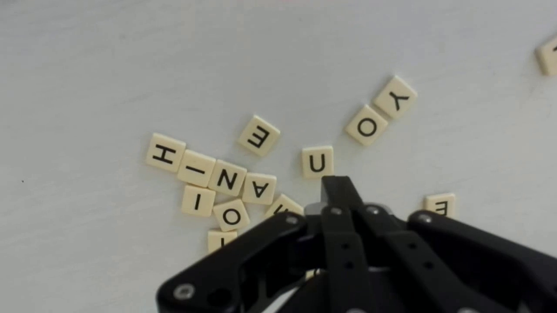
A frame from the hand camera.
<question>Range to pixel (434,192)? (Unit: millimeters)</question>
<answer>Depth: 206 millimeters.</answer>
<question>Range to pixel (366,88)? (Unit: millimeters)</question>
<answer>Depth: 178 millimeters.</answer>
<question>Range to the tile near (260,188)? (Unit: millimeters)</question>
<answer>Depth: 189 millimeters.</answer>
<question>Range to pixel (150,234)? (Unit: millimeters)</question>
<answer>Depth: 198 millimeters.</answer>
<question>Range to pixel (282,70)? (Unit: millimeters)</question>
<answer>Depth: 171 millimeters.</answer>
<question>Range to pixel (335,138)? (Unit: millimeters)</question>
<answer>Depth: 187 millimeters.</answer>
